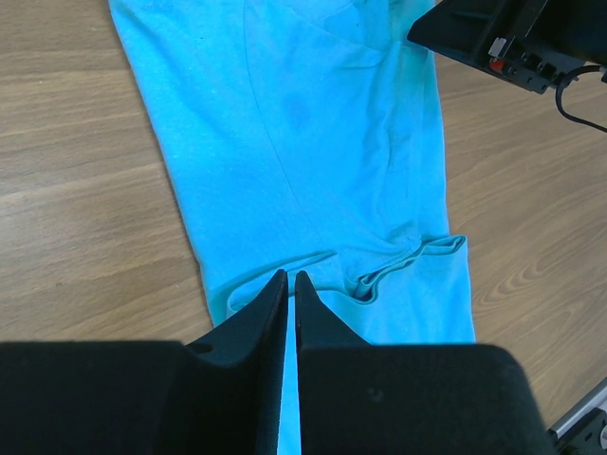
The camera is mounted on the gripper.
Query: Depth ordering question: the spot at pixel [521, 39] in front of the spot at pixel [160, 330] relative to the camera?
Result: yes
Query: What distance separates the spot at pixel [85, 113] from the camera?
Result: approx. 8.0 in
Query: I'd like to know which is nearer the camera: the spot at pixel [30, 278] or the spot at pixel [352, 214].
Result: the spot at pixel [30, 278]
